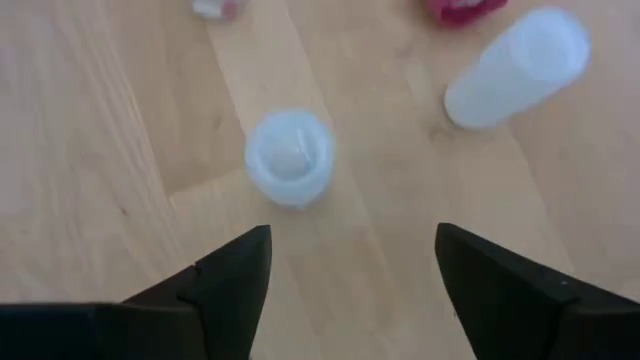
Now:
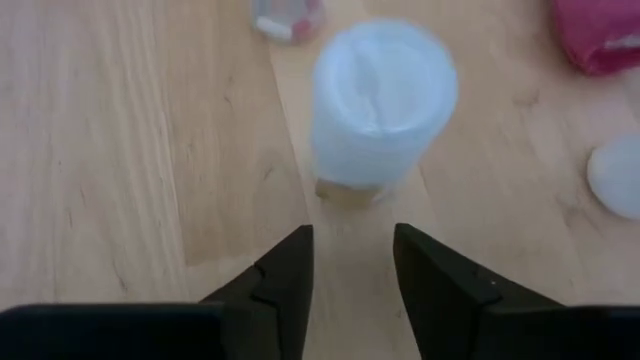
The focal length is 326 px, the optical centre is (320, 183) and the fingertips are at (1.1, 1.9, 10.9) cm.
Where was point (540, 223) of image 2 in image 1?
[412, 142]
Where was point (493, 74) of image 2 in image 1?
[379, 34]
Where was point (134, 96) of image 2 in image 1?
[105, 78]
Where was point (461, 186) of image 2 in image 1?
[358, 122]
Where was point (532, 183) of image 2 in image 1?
[407, 114]
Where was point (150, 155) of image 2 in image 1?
[126, 120]
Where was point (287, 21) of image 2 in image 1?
[217, 3]
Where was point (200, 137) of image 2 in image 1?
[162, 103]
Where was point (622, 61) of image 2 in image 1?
[471, 14]
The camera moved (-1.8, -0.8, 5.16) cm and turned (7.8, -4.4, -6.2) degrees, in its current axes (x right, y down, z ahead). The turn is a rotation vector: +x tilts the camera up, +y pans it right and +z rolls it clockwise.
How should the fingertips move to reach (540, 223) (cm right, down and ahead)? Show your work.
Same point in image 1: (412, 142)
Lens distortion: small
Corrected for the turn = (412, 142) rotated by (-7.8, 4.4, 6.2) degrees = (441, 198)
Shift in x = 441 - 540 = -99 px
Pixels from centre = 441 - 320 = 121 px
Depth = (focal length · move right - pixels from centre · move ahead) / shift = (326 · (-1.8) - 121 · 5.16) / (-99) = (-586.8 - 624.36) / (-99) = -1211.16 / (-99) = 12.2 cm
Right of the camera = (x - centre x) · depth / focal length = (540 - 320) · 12.2 / 326 = 8.2 cm
Down from the camera = (y - centre y) · depth / focal length = (223 - 183) · 12.2 / 326 = 1.5 cm
From the fingertips = (right, down, depth) - fingertips = (8.2, 1.5, 12.2) - (1.1, 1.9, 10.9) = (7.1, -0.4, 1.3) cm
Between the fingers? no
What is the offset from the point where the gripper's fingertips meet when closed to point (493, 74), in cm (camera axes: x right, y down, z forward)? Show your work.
Same point in image 1: (379, 34)
Lens distortion: small
Corrected for the turn = (379, 34) rotated by (-7.8, 4.4, 6.2) degrees = (415, 91)
Shift in x = 415 - 493 = -78 px
Pixels from centre = 415 - 320 = 95 px
Depth = (focal length · move right - pixels from centre · move ahead) / shift = (326 · (-1.8) - 95 · 5.16) / (-78) = (-586.8 - 490.2) / (-78) = -1077 / (-78) = 13.8 cm
Right of the camera = (x - centre x) · depth / focal length = (493 - 320) · 13.8 / 326 = 7.3 cm
Down from the camera = (y - centre y) · depth / focal length = (74 - 183) · 13.8 / 326 = -4.6 cm
From the fingertips = (right, down, depth) - fingertips = (7.3, -4.6, 13.8) - (1.1, 1.9, 10.9) = (6.2, -6.5, 2.9) cm
Between the fingers? no
